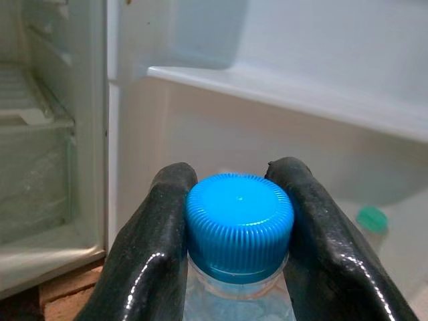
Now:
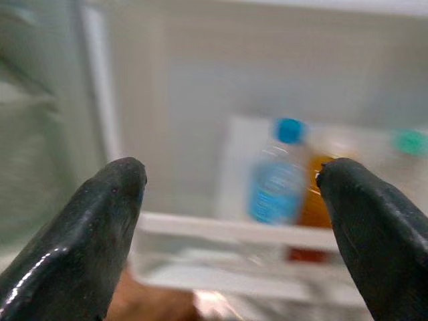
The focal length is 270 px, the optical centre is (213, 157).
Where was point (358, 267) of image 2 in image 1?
on the gripper
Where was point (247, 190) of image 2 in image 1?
hidden
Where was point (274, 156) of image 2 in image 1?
hidden
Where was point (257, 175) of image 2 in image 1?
hidden
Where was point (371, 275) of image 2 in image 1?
on the gripper
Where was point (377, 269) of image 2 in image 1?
on the gripper
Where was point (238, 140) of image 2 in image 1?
hidden
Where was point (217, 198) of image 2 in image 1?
hidden
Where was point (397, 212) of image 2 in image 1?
on the gripper
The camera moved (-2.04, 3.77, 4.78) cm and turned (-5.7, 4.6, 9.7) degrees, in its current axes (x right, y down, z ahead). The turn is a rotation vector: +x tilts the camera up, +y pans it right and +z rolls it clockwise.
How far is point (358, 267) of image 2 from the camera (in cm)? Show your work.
In image 1: it moves with the camera, so can't triangulate
Estimated depth ≈ 7.6 cm
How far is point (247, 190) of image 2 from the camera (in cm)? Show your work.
In image 1: hidden, so can't triangulate
Estimated depth ≈ 34.2 cm
